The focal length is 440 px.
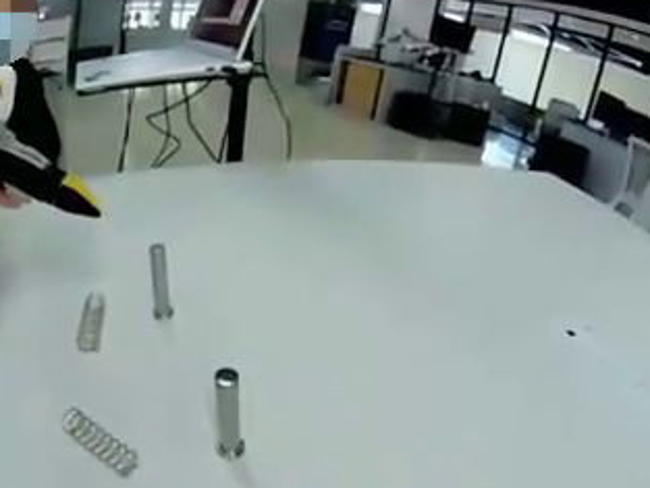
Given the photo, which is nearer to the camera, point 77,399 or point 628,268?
point 77,399

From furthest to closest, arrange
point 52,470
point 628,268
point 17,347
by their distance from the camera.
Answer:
point 628,268
point 17,347
point 52,470

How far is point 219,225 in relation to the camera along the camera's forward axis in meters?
0.467

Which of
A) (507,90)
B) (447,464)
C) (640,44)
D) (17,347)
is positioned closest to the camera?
(447,464)

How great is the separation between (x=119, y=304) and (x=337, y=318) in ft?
0.575

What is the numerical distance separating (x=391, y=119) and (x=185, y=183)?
4676 millimetres

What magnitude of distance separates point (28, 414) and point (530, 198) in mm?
817

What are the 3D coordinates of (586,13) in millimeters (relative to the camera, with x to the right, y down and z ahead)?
(3206, -3159, 4375)

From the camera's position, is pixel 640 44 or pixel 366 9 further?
pixel 366 9

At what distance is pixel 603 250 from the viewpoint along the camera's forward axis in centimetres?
60.5

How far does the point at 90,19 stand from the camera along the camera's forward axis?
13.966 feet

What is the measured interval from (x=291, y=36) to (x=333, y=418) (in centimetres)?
580.5

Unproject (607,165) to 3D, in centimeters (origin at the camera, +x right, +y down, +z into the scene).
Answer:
(269.9, -90.2, 363.6)

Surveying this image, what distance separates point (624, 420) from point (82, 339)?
41.6cm

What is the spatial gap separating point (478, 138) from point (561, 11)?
225.7cm

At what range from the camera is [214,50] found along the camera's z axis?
0.686 m

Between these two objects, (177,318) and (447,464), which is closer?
(447,464)

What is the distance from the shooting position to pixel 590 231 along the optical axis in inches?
26.55

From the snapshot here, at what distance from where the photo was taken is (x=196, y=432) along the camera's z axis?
0.224 m

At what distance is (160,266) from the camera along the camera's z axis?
0.969 feet

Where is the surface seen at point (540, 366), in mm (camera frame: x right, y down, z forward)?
(175, 93, 317)

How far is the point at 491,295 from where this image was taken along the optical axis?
40.8 centimetres

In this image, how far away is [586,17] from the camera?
173.18 inches
